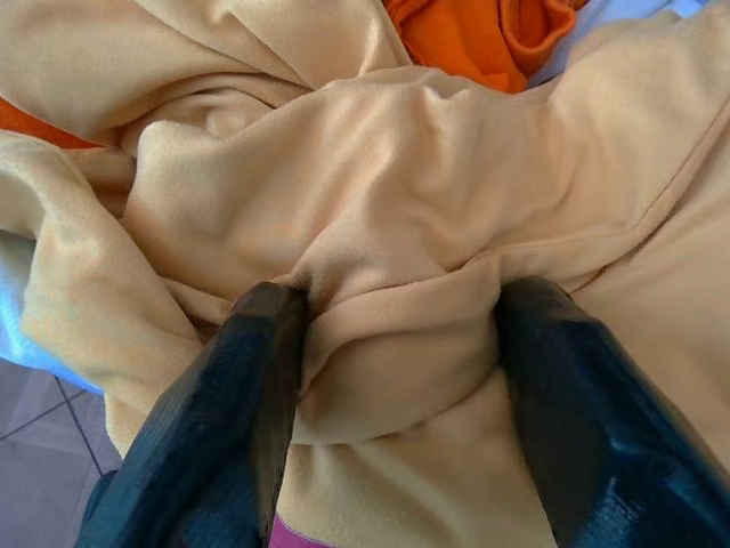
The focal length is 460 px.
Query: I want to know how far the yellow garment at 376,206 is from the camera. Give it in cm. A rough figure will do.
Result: About 9 centimeters.
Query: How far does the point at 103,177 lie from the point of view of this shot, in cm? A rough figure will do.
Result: About 11 centimeters.
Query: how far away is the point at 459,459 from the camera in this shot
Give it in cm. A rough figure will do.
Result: About 9 centimeters.
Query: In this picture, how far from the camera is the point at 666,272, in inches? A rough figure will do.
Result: About 4 inches.
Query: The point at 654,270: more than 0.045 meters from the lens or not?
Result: Yes.
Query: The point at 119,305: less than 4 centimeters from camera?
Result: No.
